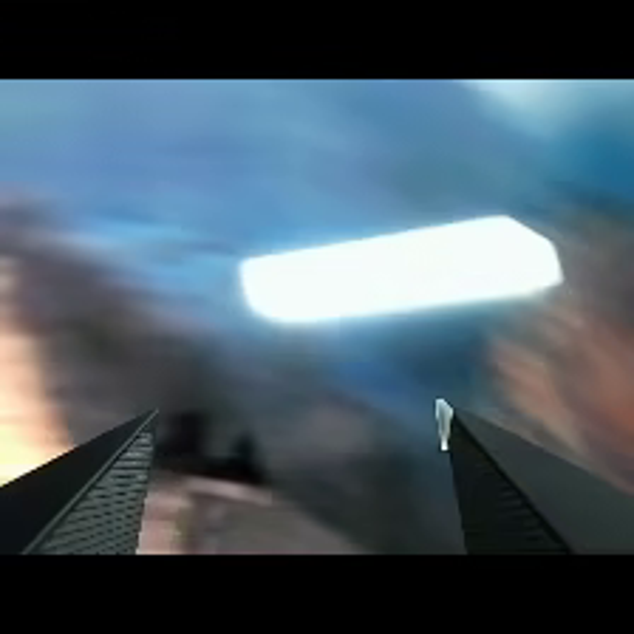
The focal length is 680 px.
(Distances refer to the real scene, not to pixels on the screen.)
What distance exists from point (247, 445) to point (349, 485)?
6.7cm

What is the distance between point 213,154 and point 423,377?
19.6cm

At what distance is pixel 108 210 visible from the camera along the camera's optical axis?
421mm

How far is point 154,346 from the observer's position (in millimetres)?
413

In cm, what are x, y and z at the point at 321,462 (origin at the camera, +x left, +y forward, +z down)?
(-1.6, 41.7, 8.3)

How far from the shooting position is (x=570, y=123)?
472 mm

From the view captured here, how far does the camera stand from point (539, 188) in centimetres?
46.3

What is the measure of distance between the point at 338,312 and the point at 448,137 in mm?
144

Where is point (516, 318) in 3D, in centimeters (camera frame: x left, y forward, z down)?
(-14.5, 44.7, -0.6)

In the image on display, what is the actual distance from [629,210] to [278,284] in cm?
25.1

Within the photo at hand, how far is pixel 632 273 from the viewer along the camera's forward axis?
1.523 feet

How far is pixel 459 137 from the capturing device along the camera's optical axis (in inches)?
18.08

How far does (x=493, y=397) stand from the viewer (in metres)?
0.437

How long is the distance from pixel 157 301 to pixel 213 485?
0.383ft

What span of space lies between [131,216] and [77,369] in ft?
0.327

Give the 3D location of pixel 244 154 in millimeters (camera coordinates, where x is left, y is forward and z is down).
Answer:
(33, 438, -112)

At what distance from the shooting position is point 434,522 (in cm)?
42.2

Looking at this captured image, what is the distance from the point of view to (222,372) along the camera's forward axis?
1.367ft
